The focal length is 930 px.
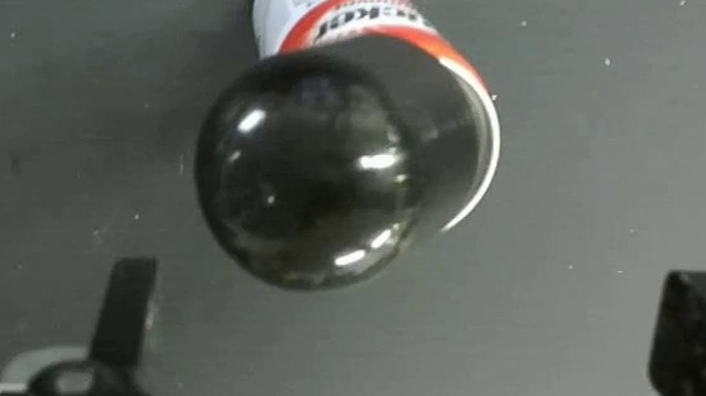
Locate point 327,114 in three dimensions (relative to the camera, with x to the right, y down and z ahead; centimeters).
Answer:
(-0.5, -1.7, 18.6)

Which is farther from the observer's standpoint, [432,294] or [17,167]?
[432,294]

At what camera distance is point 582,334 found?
1.438ft

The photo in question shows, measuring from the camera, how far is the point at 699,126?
401 millimetres

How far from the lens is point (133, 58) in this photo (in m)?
0.349

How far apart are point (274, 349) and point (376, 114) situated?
24.7 centimetres

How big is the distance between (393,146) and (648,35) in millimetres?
227

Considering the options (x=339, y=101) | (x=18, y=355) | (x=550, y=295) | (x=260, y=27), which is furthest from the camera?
(x=550, y=295)

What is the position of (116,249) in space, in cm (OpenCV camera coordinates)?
(-10.0, 2.2, 38.2)

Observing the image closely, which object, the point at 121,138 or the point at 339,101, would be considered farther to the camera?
the point at 121,138

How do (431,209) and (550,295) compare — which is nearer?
(431,209)

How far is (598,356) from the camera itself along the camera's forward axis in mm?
445

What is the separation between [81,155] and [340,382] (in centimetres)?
16.0

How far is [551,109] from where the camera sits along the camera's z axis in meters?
0.387

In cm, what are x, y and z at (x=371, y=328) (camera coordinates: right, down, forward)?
(0.8, 5.9, 41.9)

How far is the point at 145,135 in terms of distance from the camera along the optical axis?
0.362m

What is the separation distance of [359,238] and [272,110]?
0.031 metres

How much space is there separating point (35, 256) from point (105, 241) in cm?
3.0

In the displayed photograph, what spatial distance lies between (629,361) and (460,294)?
0.092 meters

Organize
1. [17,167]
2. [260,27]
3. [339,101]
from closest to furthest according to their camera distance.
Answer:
[339,101] < [260,27] < [17,167]

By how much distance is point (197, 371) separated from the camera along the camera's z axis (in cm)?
41.4

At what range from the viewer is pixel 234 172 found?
18.7 centimetres

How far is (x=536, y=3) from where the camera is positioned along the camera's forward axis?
0.367 m
